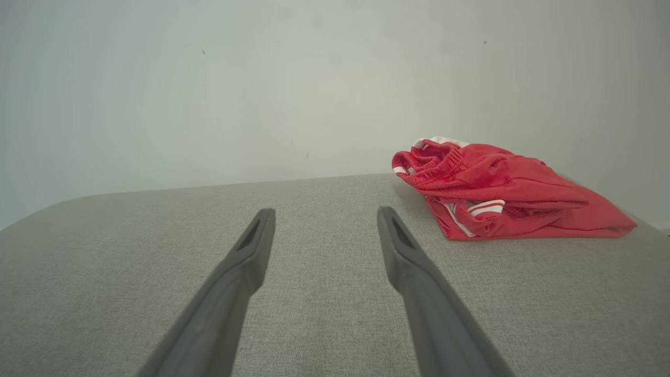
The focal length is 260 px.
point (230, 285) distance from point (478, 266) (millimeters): 242
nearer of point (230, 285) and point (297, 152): point (230, 285)
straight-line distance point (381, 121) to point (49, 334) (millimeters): 595
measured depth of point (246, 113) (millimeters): 593
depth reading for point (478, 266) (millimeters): 245
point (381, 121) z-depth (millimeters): 577
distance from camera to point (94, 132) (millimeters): 644
